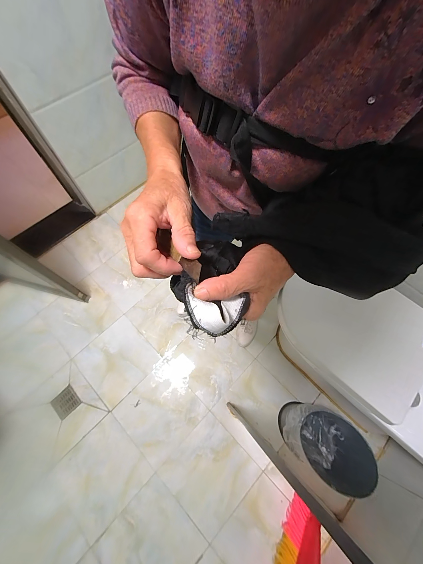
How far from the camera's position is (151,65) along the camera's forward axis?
0.264 m

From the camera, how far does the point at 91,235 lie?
1263mm

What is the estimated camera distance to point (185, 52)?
19.5 centimetres

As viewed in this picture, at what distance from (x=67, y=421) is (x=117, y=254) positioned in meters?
0.764

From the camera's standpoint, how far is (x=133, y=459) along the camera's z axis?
2.885ft

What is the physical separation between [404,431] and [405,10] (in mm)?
838

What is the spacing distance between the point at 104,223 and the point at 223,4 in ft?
4.246

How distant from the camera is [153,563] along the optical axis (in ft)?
2.476

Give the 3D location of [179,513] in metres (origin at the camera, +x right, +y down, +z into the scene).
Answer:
(-0.113, 0.822, 0.816)

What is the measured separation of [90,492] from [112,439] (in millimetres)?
173

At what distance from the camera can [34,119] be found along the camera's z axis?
818 millimetres

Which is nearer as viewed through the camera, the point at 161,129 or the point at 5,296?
the point at 161,129

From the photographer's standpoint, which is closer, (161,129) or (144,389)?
(161,129)

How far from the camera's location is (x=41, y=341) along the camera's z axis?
106.6 cm

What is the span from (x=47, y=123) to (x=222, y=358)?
45.79 inches

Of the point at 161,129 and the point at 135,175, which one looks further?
the point at 135,175

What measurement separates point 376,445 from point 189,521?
0.755 m

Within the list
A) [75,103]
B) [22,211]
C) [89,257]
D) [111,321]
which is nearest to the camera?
[75,103]

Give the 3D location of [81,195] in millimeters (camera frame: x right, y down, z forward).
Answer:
(-678, -450, 1197)

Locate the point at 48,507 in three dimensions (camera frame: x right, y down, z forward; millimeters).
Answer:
(-584, 808, 820)

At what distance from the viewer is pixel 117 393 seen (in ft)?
3.187

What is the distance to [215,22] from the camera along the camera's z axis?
0.550 ft

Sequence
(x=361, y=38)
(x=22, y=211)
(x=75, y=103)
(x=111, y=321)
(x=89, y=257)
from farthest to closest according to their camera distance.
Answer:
(x=22, y=211) > (x=89, y=257) > (x=111, y=321) > (x=75, y=103) > (x=361, y=38)
